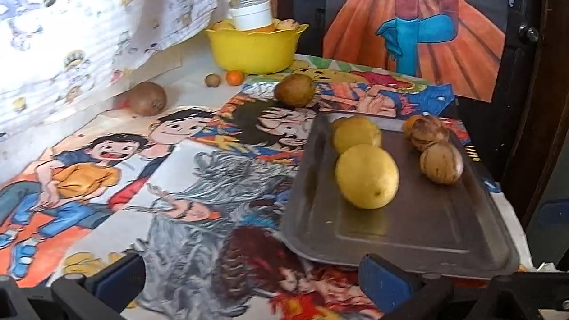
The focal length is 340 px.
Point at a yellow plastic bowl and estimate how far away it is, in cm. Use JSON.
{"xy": [258, 52], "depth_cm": 61.4}
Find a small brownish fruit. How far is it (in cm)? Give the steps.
Position in the image: (293, 91)
Opposite edges: (277, 84), (313, 96)
Apparent size = √((313 − 277)² + (96 − 84)²) = 38 px
Physical size ≈ 5.8 cm
Depth = focal length × physical size ÷ apparent size = 340 × 5.8 ÷ 38 = 51.9 cm
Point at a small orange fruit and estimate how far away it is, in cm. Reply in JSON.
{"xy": [235, 77], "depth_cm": 60.4}
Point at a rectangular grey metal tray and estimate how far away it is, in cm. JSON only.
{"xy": [438, 229], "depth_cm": 26.6}
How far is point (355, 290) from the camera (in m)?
0.218
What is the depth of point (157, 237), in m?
0.250
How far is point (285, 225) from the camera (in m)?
0.257
